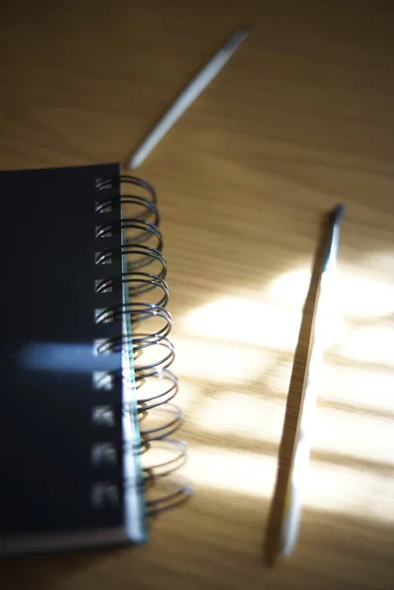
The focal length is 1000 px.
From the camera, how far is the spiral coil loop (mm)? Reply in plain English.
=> 420 mm.
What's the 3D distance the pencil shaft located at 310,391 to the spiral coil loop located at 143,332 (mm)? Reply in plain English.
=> roughly 75 mm
